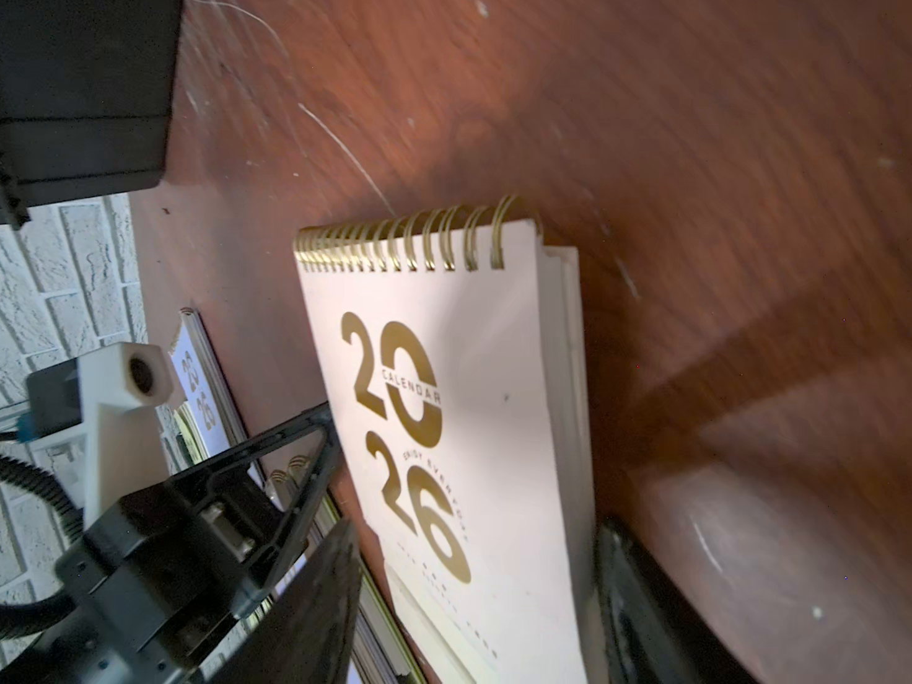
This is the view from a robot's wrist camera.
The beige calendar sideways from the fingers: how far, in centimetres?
Left by 1.1 cm
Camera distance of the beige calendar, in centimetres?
10.5 cm
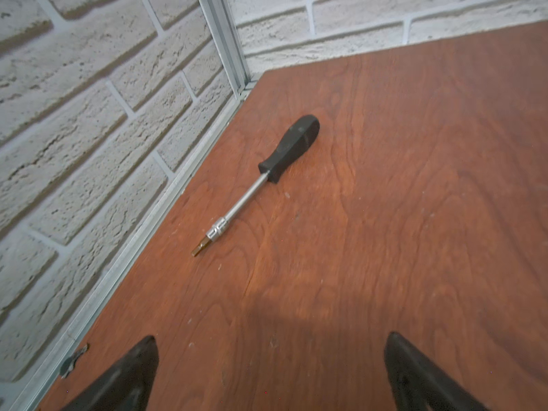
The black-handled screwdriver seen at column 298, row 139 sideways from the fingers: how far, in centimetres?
Right by 2.4 cm
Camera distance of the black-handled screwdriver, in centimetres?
24.1 cm
